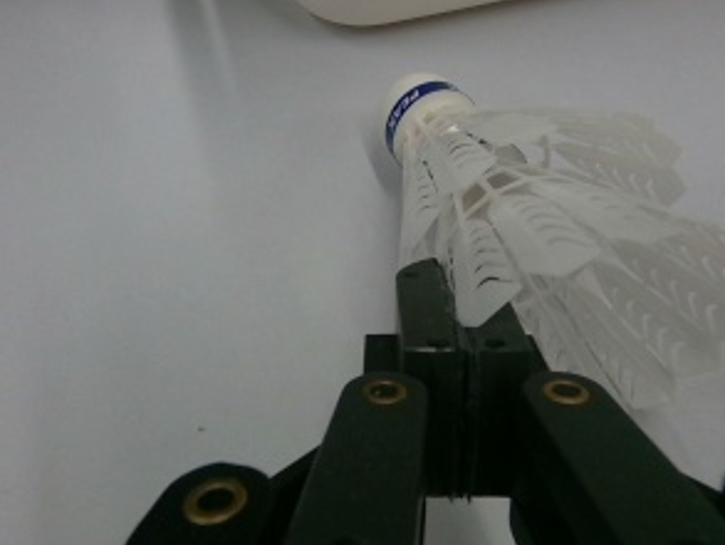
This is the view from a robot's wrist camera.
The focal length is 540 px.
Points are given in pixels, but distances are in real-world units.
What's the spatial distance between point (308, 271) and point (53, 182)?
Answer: about 8.4 centimeters
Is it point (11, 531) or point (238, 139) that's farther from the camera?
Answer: point (238, 139)
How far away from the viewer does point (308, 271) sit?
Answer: about 14.4 centimeters
